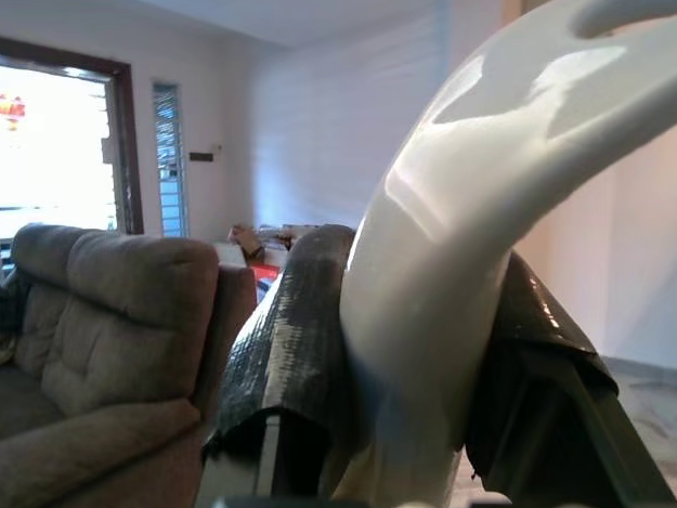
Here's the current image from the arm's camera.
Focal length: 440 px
Operator: In this picture, how far from the camera is point (467, 403)? (Unit: centimeters)
Robot: about 6.5 cm
Operator: Find the distance between point (450, 483) and the camera. (Unit: centimeters)
Robot: about 7.4 cm
Operator: distance from camera to point (434, 490)? (Unit: centimeters)
Robot: about 7.2 cm
Operator: distance from point (450, 483) to point (434, 490)? (Unit: centimeters)
Robot: about 0.4 cm
Operator: What depth does the camera see point (336, 313) at? (Unit: centimeters)
Robot: about 6.2 cm
